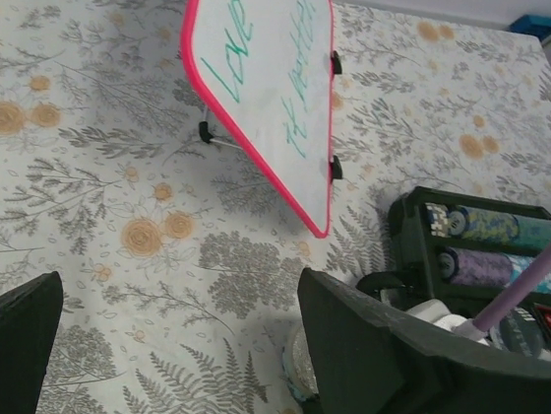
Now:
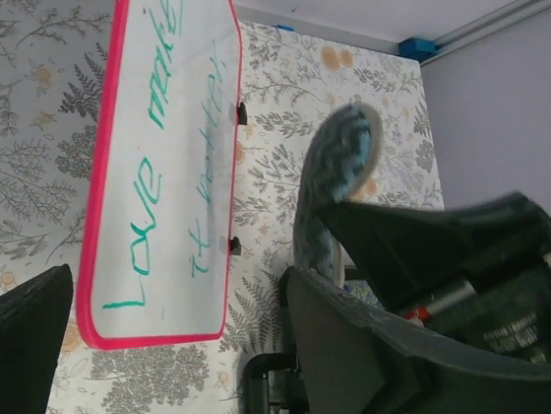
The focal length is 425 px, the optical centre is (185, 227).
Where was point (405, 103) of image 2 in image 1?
[525, 73]
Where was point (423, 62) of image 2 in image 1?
[545, 39]
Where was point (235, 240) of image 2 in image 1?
[336, 163]
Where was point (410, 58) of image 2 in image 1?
[526, 34]
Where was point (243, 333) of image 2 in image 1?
[351, 258]
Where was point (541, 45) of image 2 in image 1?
out of view
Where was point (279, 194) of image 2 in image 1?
[382, 139]
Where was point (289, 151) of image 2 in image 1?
[390, 104]
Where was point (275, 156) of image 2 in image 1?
[375, 107]
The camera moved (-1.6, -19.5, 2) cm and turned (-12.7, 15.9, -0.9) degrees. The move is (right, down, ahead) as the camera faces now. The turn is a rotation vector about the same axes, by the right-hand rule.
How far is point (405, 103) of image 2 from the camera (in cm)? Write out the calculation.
Same point in image 1: (525, 73)
Lens distortion: too large to triangulate
Estimated depth ≈ 72.7 cm
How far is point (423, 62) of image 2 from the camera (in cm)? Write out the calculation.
Same point in image 1: (545, 39)
Lens distortion: too large to triangulate
Estimated depth ≈ 80.0 cm
